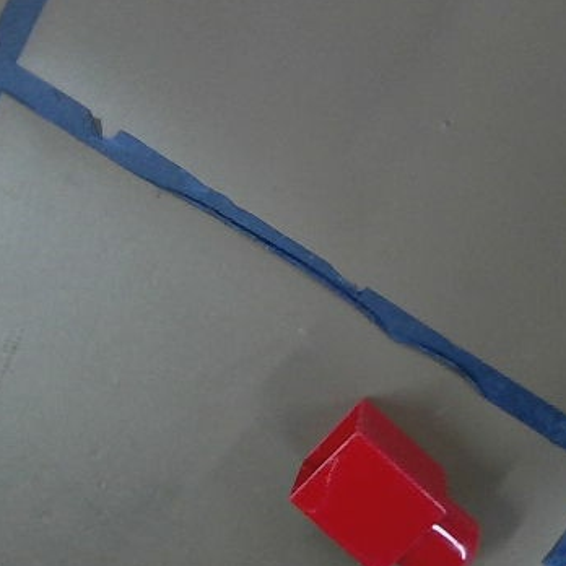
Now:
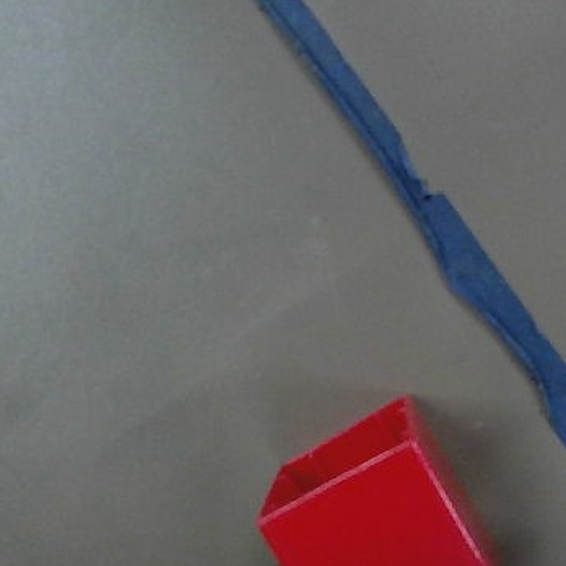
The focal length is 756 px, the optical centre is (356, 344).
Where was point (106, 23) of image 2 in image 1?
[143, 263]
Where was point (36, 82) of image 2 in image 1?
[118, 308]
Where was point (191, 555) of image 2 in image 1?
[302, 542]
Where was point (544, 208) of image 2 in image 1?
[429, 275]
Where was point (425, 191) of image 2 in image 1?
[357, 290]
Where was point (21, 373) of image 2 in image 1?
[169, 471]
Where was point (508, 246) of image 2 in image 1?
[417, 304]
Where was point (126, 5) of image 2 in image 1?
[150, 249]
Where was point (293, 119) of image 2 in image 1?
[266, 277]
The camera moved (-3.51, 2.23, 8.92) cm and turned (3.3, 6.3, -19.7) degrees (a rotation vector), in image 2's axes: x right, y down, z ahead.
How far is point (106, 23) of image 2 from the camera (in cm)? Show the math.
In image 1: (143, 263)
Lens distortion: small
Without the rotation = (143, 263) rotated by (-3.3, -6.3, 19.7) degrees = (88, 221)
Shift in y = 221 - 23 = 198 px
Pixels from centre = 221 - 344 = -123 px
Depth = (focal length × move down - pixels from centre × move ahead) / shift = (756 × 2.23 - (-123) × 8.92) / 198 = (1685.88 - (-1097.16)) / 198 = 2783.04 / 198 = 14.1 cm
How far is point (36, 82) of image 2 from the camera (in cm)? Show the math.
In image 1: (118, 308)
Lens distortion: small
Without the rotation = (118, 308) rotated by (-3.3, -6.3, 19.7) degrees = (46, 255)
Shift in y = 255 - 82 = 173 px
Pixels from centre = 255 - 344 = -89 px
Depth = (focal length × move down - pixels from centre × move ahead) / shift = (756 × 2.23 - (-89) × 8.92) / 173 = (1685.88 - (-793.88)) / 173 = 2479.76 / 173 = 14.3 cm
